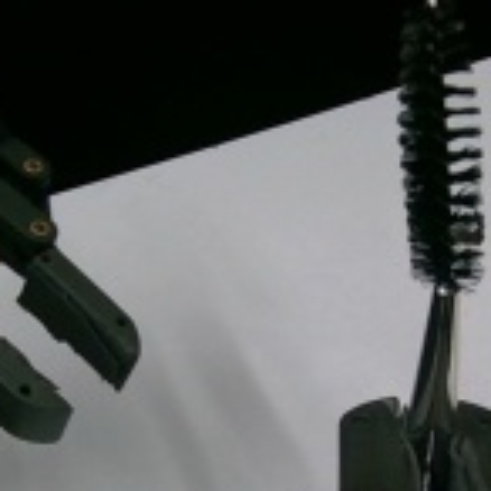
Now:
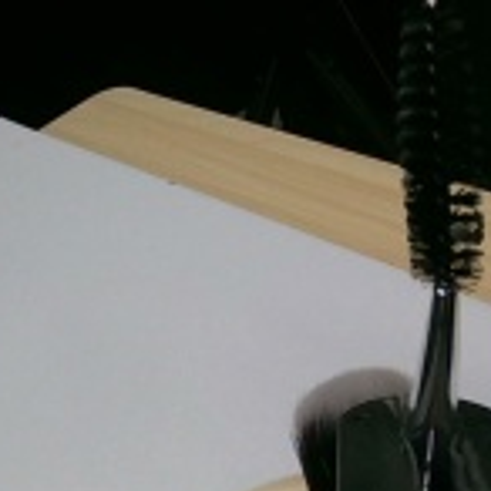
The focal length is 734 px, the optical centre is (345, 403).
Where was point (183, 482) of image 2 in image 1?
out of view
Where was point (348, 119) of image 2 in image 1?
out of view
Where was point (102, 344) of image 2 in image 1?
out of view
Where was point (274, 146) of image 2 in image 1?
out of view
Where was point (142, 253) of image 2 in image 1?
out of view
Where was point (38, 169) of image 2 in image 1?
out of view
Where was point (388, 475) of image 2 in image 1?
on the gripper
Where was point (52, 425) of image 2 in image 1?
out of view
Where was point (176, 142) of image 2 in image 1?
out of view
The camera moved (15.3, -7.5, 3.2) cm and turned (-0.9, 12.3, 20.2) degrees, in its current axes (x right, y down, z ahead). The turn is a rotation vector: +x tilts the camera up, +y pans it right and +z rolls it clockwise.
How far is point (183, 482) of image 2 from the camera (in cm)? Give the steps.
Same point in image 1: out of view, so can't triangulate
Depth by eye ≈ 30.0 cm
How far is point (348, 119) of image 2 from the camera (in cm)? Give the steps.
Same point in image 1: out of view, so can't triangulate
Depth by eye ≈ 138.2 cm
